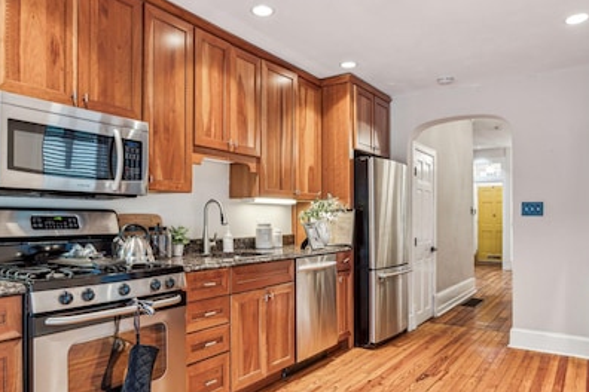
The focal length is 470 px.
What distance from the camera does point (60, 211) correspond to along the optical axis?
259cm

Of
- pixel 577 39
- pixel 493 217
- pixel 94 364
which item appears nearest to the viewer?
pixel 94 364

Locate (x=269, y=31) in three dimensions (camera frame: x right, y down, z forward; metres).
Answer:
(-0.18, -1.18, 3.49)

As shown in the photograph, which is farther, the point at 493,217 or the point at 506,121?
the point at 493,217

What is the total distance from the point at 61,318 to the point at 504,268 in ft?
34.9

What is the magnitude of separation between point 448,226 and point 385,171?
2456 millimetres

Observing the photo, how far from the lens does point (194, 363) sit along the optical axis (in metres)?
2.56

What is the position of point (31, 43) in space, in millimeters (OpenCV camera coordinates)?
(-1244, -715, 2280)

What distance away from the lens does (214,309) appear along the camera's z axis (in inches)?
107

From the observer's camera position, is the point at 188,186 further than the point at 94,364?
Yes

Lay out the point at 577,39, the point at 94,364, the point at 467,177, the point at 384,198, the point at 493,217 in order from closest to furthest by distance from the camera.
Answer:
1. the point at 94,364
2. the point at 577,39
3. the point at 384,198
4. the point at 467,177
5. the point at 493,217

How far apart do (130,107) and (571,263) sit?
12.6 ft

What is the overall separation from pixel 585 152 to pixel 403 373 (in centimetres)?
252

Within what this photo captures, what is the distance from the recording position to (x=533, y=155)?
14.3 feet

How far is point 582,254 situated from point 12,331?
4304 mm

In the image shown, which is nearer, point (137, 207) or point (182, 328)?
point (182, 328)

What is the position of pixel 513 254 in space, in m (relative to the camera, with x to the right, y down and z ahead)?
(2.08, 0.57, 4.42)

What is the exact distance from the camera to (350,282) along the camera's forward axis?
13.7 ft

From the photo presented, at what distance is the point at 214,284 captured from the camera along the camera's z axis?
2.72 m

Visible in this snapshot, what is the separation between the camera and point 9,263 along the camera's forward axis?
7.61 feet

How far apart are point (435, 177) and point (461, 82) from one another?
1365 mm

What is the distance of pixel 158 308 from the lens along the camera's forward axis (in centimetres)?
226

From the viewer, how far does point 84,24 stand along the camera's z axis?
2.50 metres
